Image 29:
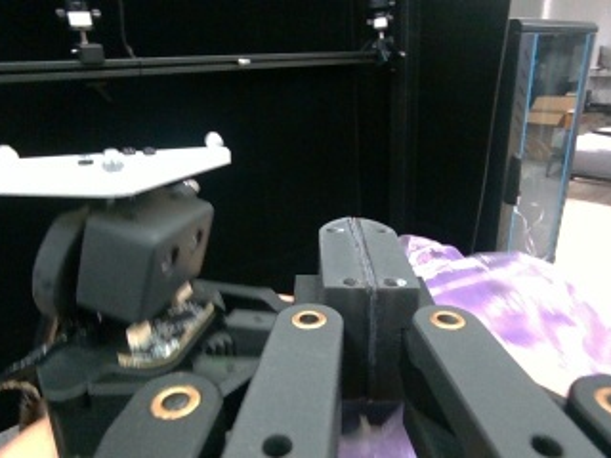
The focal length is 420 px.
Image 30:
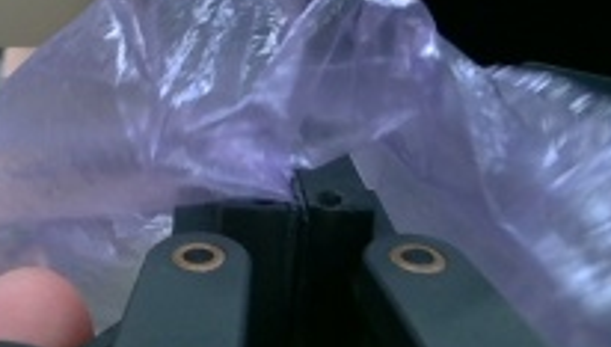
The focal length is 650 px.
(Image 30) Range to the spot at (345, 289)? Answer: 0.09 m.
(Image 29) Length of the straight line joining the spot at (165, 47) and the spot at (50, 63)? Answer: 0.26 m.
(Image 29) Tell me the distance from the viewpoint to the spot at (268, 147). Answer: 1.27 m.
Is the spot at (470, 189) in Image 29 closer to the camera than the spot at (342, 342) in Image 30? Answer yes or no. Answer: No.
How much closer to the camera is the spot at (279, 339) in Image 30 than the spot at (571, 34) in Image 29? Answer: 1.37 m.
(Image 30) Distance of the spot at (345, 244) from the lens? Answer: 0.09 m.
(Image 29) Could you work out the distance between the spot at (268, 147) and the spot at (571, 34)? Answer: 1.19 m.
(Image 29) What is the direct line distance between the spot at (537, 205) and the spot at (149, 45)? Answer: 1.59 m.
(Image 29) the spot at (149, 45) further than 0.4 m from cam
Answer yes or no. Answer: Yes.
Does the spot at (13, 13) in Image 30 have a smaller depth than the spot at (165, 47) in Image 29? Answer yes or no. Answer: No.
